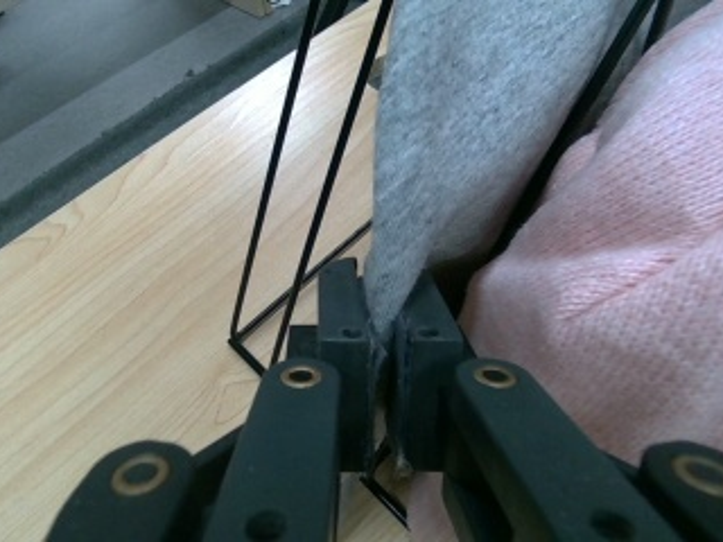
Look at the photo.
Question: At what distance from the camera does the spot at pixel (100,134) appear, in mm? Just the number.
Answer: 1205

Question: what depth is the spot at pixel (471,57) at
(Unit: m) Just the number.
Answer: 0.08

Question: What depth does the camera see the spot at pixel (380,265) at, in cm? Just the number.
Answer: 9

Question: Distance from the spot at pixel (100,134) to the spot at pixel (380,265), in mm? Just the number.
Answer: 1352

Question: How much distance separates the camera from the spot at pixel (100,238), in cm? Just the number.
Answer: 29

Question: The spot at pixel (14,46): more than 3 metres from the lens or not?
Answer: No.

